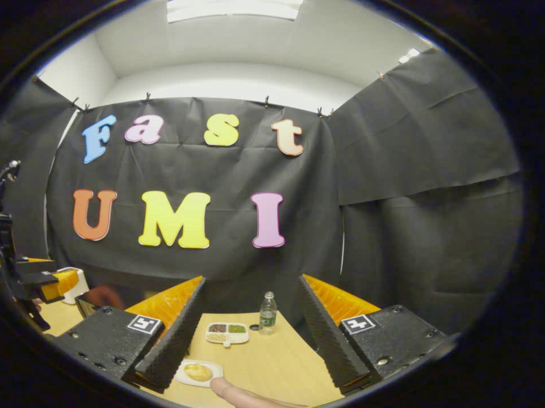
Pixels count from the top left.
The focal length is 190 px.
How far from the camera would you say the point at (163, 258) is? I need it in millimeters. About 731 millimeters from the camera.
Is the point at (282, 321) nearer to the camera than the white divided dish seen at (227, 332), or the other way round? The white divided dish seen at (227, 332) is closest.
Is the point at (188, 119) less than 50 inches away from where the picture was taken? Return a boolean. True
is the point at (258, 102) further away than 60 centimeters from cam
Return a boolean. True
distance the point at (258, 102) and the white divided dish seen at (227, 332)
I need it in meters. About 1.559 meters.
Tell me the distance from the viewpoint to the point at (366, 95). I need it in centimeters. It's about 83.2 centimeters away.
